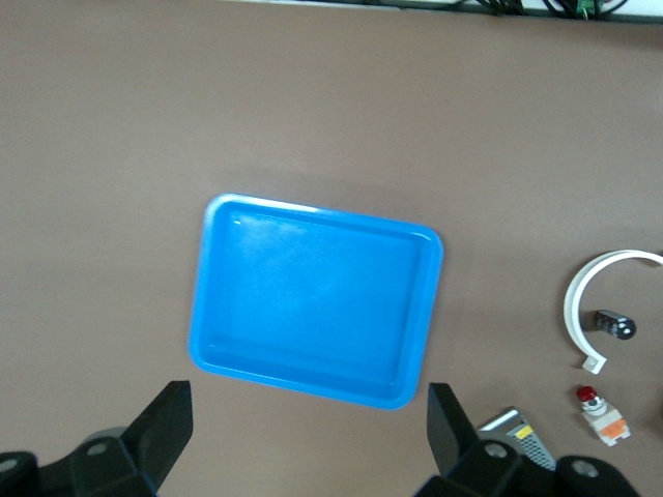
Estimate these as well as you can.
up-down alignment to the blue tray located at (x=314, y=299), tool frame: Down by 4.4 centimetres.
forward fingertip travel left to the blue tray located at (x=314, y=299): 42.4 centimetres.
